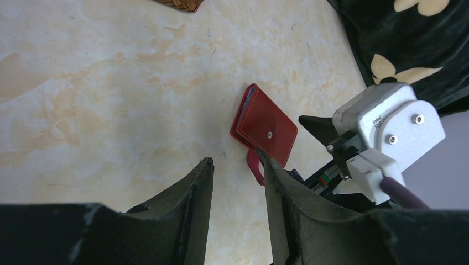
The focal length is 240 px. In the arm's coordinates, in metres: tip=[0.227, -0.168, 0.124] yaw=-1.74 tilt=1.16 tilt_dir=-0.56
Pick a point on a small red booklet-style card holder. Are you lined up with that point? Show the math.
Small red booklet-style card holder: at (264, 129)
Where the gripper would land if lowered straight down: (161, 164)
Error right in the picture: about 0.131 m
Error up in the picture: about 0.047 m
Picture right, in the arm's axes = (cos(yaw), sin(yaw)) = (cos(-1.74), sin(-1.74)) = (-0.168, -0.986)
Picture up, in the arm's axes = (-sin(yaw), cos(yaw)) = (0.986, -0.168)
Move = error right * picture right + error up * picture up = 0.131 * (-0.168, -0.986) + 0.047 * (0.986, -0.168) = (0.024, -0.137) m
Target = tip + move = (0.227, -0.168) + (0.024, -0.137) = (0.251, -0.305) m
Length of the move = sqrt(0.024^2 + (-0.137)^2) = 0.139 m
Lined up (within 0.02 m)? 0.139 >= 0.02, so no
